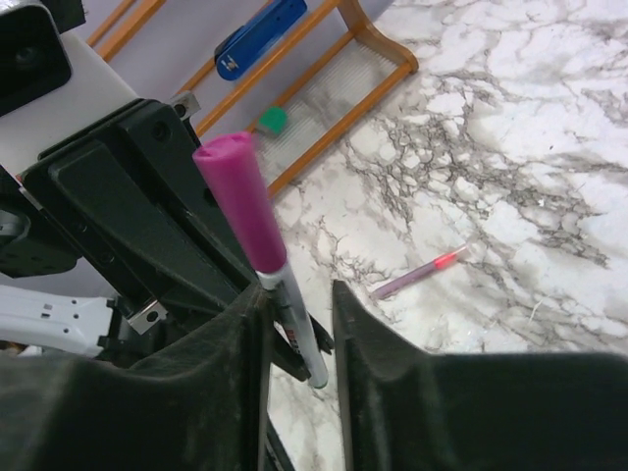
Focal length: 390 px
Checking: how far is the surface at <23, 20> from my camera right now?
11.6 centimeters
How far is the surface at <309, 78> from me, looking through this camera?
70.5 centimeters
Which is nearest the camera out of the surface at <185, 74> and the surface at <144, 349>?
the surface at <144, 349>
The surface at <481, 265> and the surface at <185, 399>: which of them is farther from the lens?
the surface at <481, 265>
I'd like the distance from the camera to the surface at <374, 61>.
64.9 centimeters
